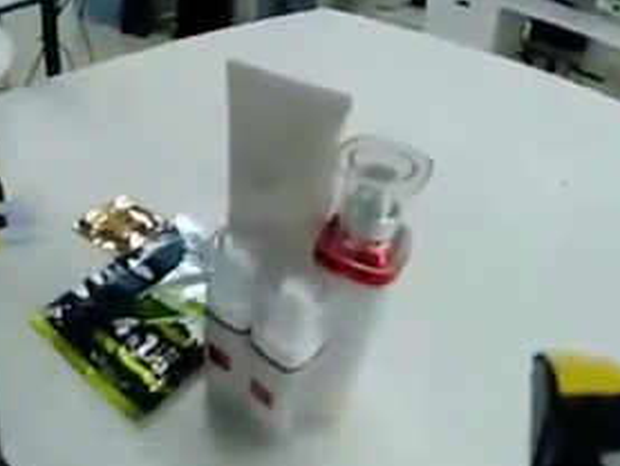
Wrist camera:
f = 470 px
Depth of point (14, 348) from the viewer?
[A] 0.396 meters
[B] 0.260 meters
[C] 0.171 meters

B

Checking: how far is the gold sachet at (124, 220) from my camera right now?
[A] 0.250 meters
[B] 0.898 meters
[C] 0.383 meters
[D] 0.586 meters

C

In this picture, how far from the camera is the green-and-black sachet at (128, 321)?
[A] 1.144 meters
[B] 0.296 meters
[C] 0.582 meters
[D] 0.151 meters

B

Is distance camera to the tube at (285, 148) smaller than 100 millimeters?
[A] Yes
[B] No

B

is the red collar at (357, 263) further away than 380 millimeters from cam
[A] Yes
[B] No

B

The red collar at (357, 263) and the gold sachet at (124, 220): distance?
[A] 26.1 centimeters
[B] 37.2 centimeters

A

